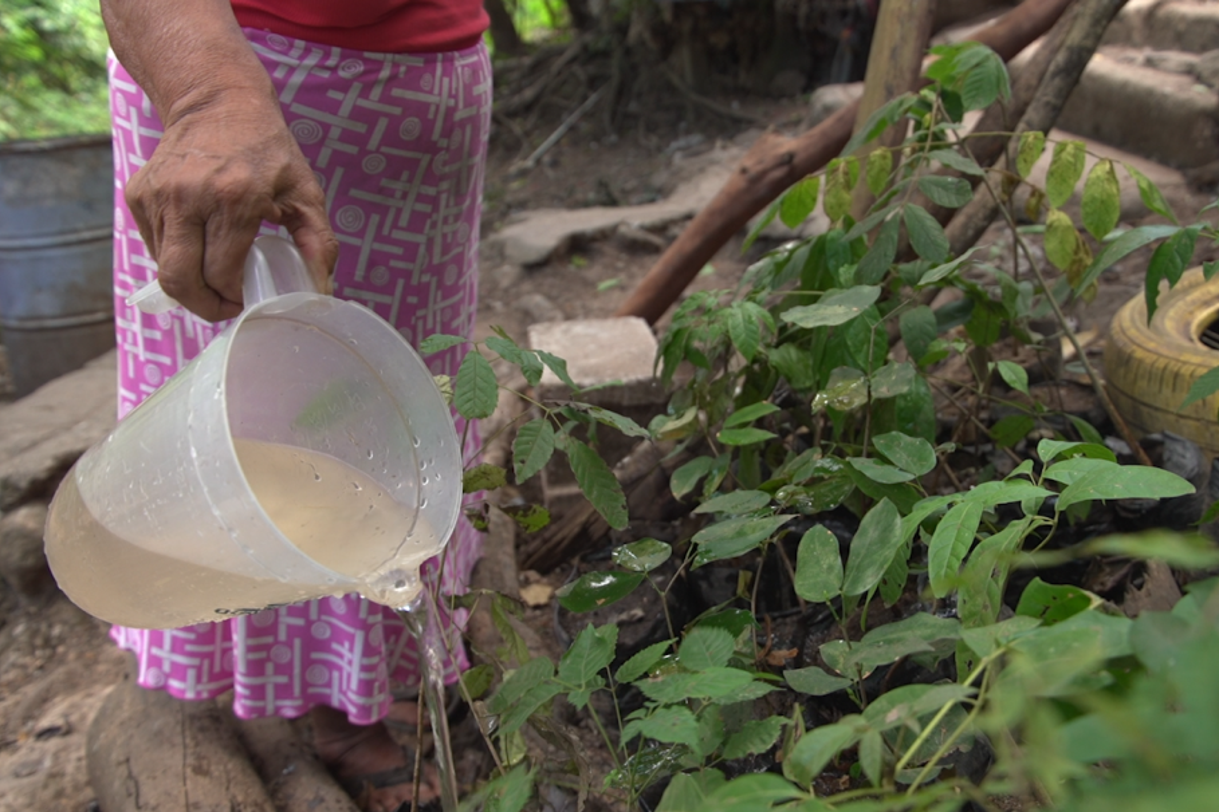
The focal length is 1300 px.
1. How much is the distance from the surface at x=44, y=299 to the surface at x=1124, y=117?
That's roughly 2.28 m.
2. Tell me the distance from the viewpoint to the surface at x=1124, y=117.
It's about 2.65 m away.
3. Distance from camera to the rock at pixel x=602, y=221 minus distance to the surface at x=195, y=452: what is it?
Estimated 2.13 m.
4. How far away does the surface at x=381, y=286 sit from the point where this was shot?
Roughly 1.32 m.
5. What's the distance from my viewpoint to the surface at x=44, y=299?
About 2.74 m.
